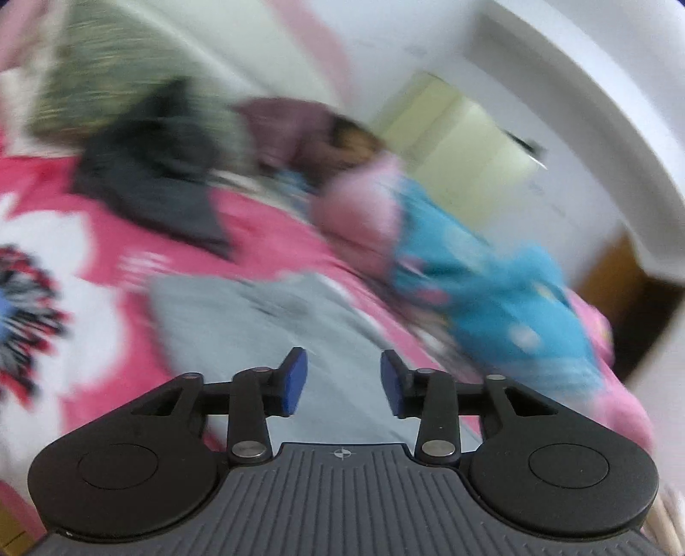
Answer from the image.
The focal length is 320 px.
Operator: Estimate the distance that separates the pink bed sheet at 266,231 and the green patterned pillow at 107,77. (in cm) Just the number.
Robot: 40.7
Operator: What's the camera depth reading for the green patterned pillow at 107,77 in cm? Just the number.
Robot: 23.9
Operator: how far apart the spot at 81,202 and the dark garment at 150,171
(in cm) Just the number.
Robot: 12.6
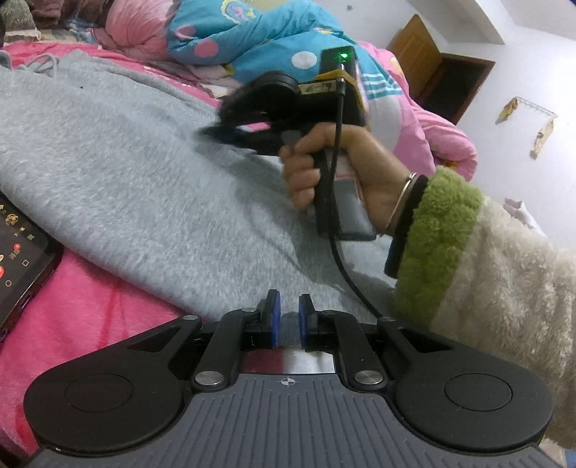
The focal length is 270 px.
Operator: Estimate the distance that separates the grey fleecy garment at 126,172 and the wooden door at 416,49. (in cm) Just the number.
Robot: 299.6
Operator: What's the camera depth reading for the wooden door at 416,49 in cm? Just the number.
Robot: 203.3
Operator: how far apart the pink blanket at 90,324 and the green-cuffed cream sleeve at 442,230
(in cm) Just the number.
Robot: 20.8
